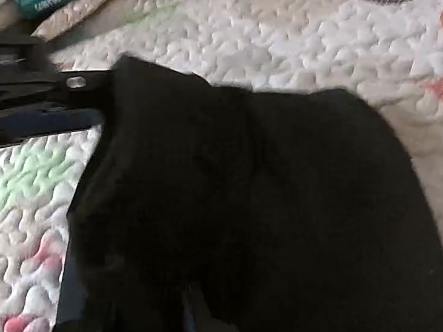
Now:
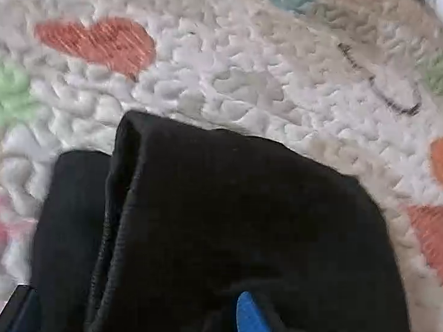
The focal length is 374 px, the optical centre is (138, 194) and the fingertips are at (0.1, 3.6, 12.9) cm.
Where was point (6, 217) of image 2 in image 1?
[57, 247]
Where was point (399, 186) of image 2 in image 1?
[413, 71]
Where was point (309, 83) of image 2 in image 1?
[294, 31]
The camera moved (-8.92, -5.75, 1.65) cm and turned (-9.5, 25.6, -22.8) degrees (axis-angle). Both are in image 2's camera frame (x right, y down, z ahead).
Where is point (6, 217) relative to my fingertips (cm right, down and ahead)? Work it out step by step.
Match in image 1: (57, 247)
Lens distortion: small
With the camera's turn undone = (57, 247) rotated by (9.5, -25.6, 22.8) degrees = (-153, 108)
Parallax in x = -153 − 6 = -159 px
Pixels from centre = -153 − 138 = -291 px
Depth = (focal length × move right − pixels from centre × move ahead) / parallax = (374 × (-8.92) − (-291) × 1.65) / (-159) = (-3336.08 − (-480.15)) / (-159) = -2855.93 / (-159) = 18.0 cm
Right of the camera ≈ -6.7 cm
Down from the camera ≈ 1.2 cm
Offset = (right, down, depth) − fingertips = (-6.7, 1.2, 18.0) − (0.1, 3.6, 12.9) = (-6.8, -2.4, 5.1) cm
If I closed now, would that point be between the fingertips? no
